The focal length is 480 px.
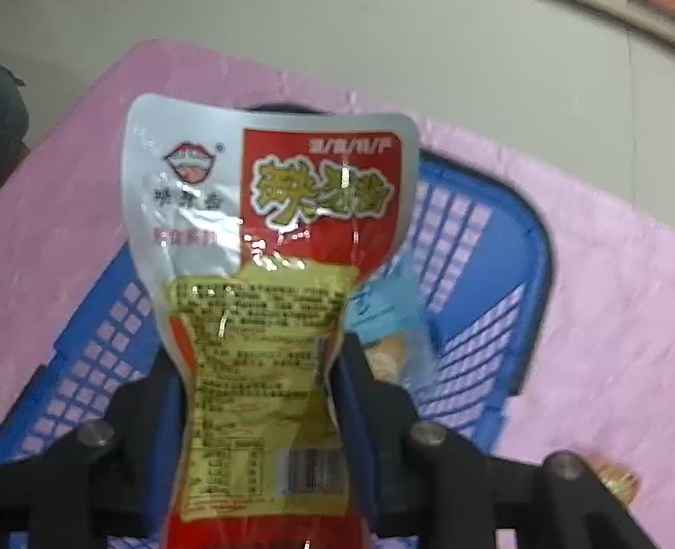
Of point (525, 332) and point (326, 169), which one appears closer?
point (326, 169)

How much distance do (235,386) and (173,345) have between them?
18 millimetres

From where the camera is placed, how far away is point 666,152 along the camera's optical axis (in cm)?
91.0

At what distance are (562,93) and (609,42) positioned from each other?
33.8cm

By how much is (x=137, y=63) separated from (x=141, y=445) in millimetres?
450

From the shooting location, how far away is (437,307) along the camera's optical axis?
29.1 centimetres

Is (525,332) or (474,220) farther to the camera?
(474,220)

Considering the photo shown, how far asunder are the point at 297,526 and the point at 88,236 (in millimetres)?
307

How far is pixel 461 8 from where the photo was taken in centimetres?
109.3

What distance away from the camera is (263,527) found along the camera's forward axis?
0.331 ft

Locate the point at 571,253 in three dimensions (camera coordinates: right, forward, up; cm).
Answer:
(17.9, 32.9, 1.1)

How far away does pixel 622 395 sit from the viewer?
28.4 centimetres

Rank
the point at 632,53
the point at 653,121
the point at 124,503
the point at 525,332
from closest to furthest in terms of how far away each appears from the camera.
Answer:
the point at 124,503
the point at 525,332
the point at 653,121
the point at 632,53

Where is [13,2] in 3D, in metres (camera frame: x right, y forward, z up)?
(-1.165, 1.224, 0.989)

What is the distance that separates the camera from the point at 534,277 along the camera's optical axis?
188 mm

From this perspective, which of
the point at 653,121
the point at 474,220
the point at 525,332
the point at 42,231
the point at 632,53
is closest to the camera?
the point at 525,332

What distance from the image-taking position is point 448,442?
0.082 meters

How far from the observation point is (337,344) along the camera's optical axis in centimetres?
11.1

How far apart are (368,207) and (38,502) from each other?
9.9 cm

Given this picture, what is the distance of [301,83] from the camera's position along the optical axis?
0.398 meters

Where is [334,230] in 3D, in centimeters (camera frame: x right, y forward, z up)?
(-0.1, 12.1, 1.1)

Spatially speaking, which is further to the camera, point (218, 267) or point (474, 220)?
point (474, 220)

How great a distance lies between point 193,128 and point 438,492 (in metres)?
0.102
